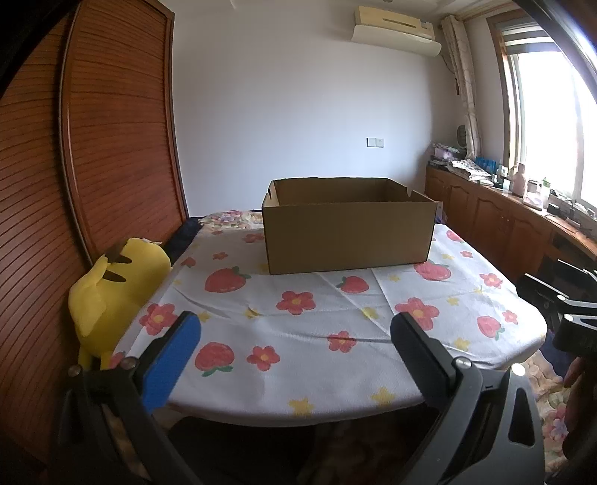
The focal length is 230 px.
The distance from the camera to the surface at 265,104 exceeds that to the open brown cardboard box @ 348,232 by 1389 mm.
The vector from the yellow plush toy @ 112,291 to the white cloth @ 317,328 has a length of 548 mm.
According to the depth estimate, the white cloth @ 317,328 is 280 mm from the camera.
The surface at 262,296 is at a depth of 345 mm.
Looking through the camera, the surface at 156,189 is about 907 mm away.
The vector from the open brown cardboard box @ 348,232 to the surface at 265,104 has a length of 1910 mm.
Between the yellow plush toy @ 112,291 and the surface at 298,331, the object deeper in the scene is the yellow plush toy @ 112,291.
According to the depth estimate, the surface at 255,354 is 245 mm from the camera.
